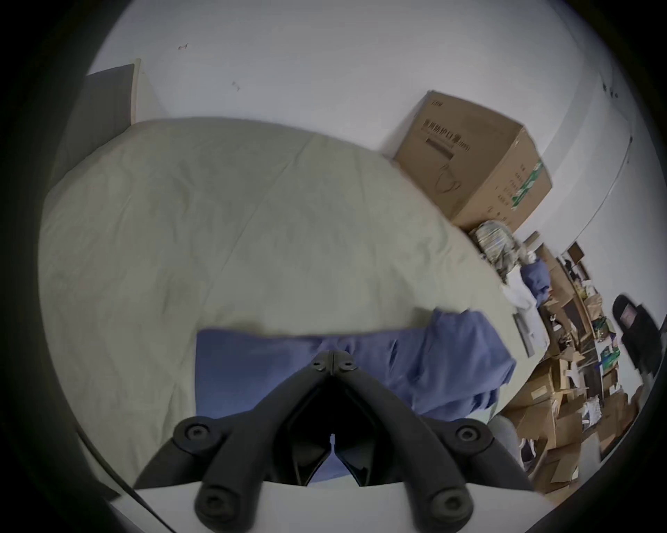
does the spot at pixel (407, 278) sit closer to the lens than the spot at pixel (491, 244) does
Return JSON.
Answer: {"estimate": true}
does the spot at pixel (480, 384) sit closer to the lens than the spot at pixel (231, 115) does
Return JSON.
Answer: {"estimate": true}
does the spot at pixel (499, 194) sit closer to the lens than the spot at pixel (280, 211) does
Return JSON.
Answer: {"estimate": false}
